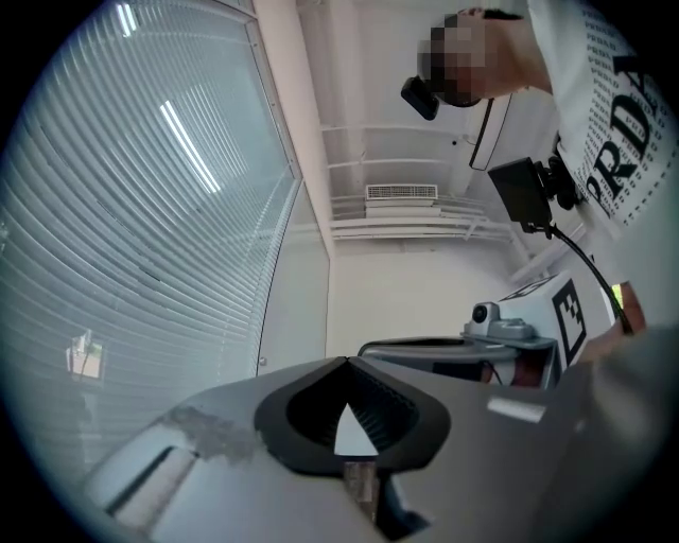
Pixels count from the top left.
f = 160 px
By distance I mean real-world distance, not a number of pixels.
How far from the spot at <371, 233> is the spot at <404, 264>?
64 cm

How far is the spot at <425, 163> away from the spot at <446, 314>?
197 cm

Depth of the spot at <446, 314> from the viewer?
180 cm

